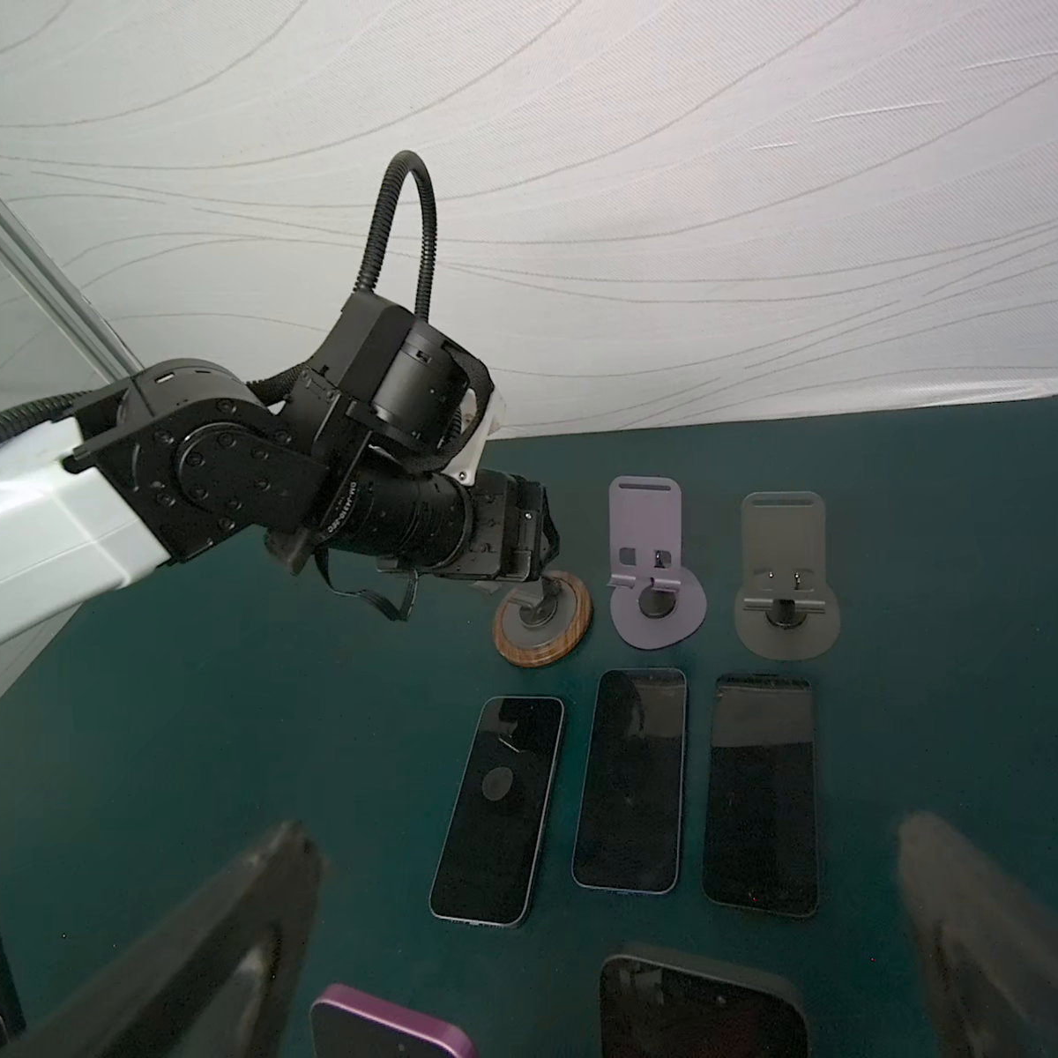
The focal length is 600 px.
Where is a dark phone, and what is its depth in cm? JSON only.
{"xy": [758, 835], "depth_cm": 38.2}
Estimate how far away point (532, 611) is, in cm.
53.9
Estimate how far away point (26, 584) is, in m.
0.228
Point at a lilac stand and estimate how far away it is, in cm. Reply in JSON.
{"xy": [652, 585], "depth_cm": 48.1}
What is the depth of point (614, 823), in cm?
40.5
